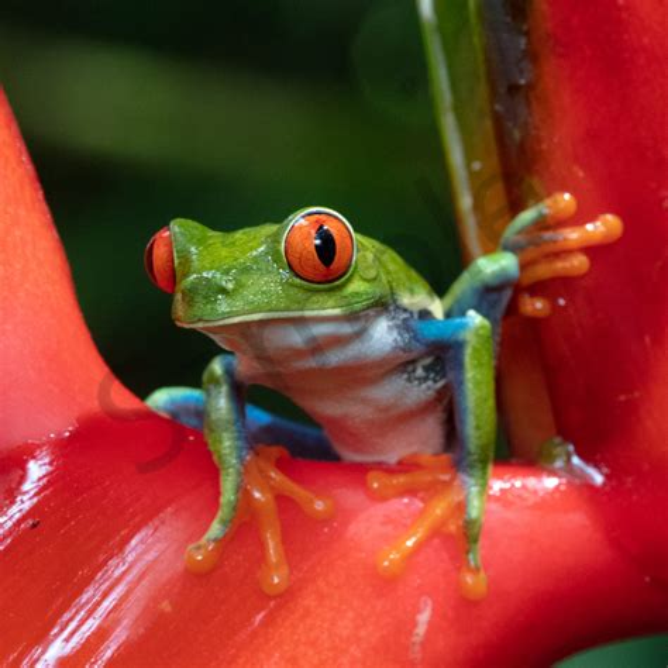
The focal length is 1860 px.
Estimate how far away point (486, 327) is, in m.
0.193
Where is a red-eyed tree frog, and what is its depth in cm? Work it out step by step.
Position in the image: (353, 362)
Endpoints: (150, 405), (619, 231)
Apparent size = sqrt((619 - 150)**2 + (405 - 231)**2) = 500 px
True size ~ 5.1 cm
Depth = focal length * true size / apparent size = 1860 * 5.1 / 500 = 19.0 cm
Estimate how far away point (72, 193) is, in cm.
25.6
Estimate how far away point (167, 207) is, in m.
0.251
